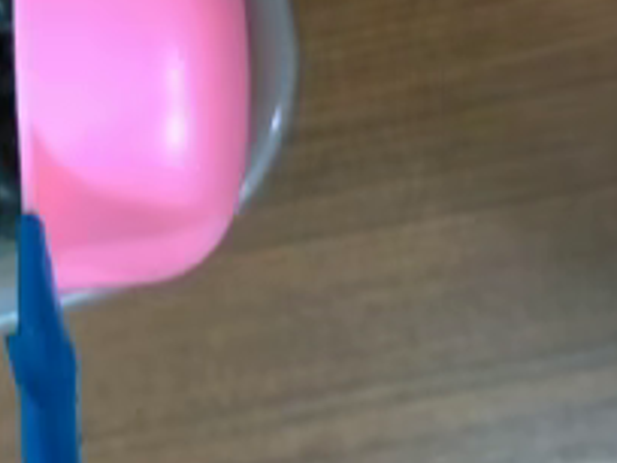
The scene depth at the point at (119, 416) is 26.8 centimeters.
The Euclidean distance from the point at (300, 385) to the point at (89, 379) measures 5.9 centimeters.
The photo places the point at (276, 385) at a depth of 27.8 centimeters.
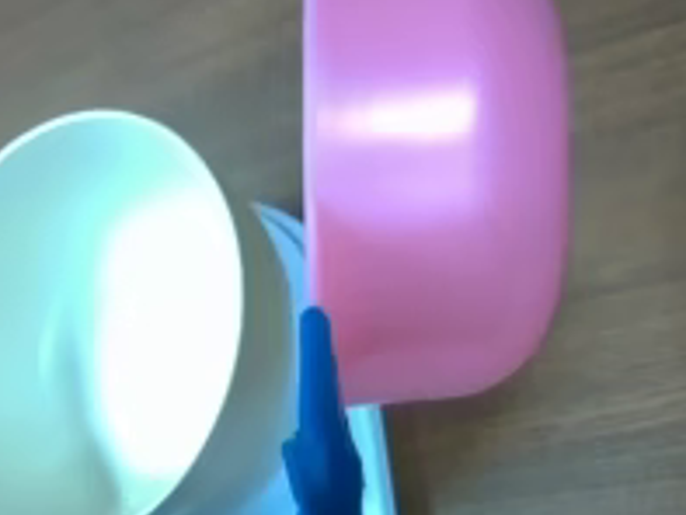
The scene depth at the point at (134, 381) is 48.1 centimeters.
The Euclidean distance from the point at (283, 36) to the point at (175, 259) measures 12.5 centimeters.
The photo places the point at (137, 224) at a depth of 49.0 centimeters.
